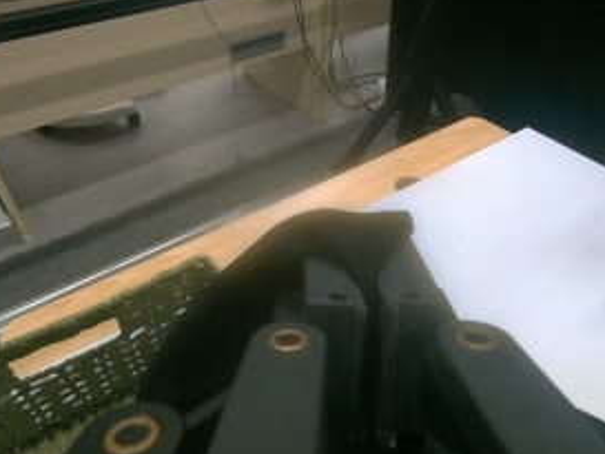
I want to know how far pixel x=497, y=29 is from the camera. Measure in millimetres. About 1537 millimetres from the camera.
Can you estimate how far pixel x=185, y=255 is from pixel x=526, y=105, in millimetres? 1319 millimetres or so.
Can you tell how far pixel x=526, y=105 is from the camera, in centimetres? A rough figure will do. About 151 centimetres from the camera.
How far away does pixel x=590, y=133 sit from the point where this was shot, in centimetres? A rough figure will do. Roughly 133 centimetres.
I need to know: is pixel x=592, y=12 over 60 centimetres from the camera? Yes
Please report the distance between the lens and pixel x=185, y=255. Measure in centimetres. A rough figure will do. Pixel x=185, y=255 sits about 60 centimetres away.
